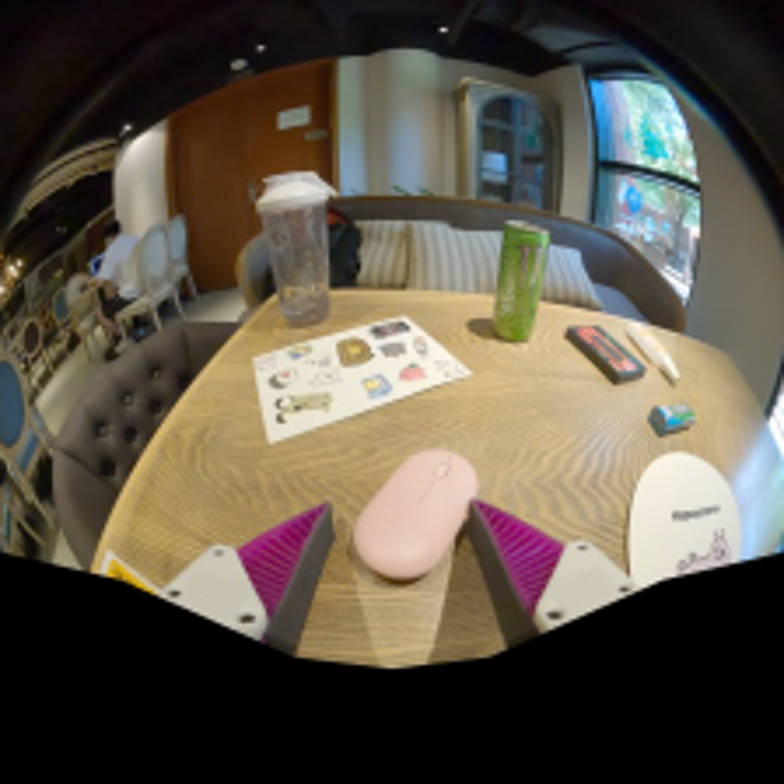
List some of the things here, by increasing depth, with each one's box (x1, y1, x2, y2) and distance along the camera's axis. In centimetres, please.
1. green can: [494, 220, 550, 343], 29.8 cm
2. clear plastic cup: [256, 172, 336, 326], 30.2 cm
3. white sticker sheet: [252, 315, 472, 444], 31.3 cm
4. black and red box: [567, 326, 644, 385], 34.9 cm
5. striped cushion: [410, 220, 602, 312], 103.8 cm
6. white chair: [234, 234, 276, 322], 105.3 cm
7. striped cushion: [357, 220, 410, 287], 118.6 cm
8. white chair: [116, 224, 186, 336], 160.9 cm
9. white chair: [168, 214, 200, 298], 207.5 cm

